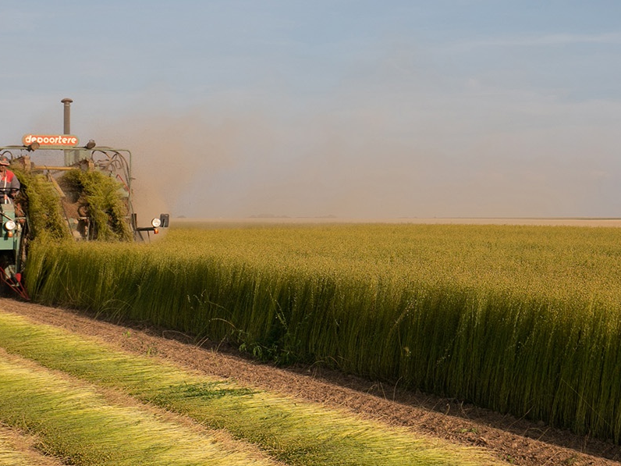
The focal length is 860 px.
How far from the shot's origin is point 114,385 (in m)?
7.85

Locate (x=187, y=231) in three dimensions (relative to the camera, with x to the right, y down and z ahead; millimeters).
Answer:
(-3364, -42, 24414)

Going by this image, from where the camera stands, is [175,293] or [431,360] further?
[175,293]

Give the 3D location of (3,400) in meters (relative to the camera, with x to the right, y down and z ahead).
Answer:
(-2.49, 1.37, 7.38)

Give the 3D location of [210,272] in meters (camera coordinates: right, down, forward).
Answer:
(-1.27, 0.50, 11.25)

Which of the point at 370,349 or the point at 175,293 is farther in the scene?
the point at 175,293

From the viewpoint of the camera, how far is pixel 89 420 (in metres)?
6.62

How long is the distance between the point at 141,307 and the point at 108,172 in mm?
6246

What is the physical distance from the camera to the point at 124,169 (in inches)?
722

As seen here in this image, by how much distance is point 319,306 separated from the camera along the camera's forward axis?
366 inches

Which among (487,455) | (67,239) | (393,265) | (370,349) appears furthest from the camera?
(67,239)

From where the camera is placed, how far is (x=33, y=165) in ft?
56.9

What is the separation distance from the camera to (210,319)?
36.2ft

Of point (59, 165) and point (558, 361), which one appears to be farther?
point (59, 165)

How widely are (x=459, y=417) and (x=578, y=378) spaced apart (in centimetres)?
108

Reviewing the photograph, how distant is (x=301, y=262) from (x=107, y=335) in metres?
2.71

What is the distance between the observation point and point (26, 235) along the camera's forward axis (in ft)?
52.5

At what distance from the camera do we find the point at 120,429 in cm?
634

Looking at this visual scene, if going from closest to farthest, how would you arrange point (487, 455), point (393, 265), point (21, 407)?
point (487, 455) → point (21, 407) → point (393, 265)

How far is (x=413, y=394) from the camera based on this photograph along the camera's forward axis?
25.8 feet

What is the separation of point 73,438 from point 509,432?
3.16m

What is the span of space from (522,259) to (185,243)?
6.27m

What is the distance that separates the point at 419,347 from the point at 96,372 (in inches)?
122
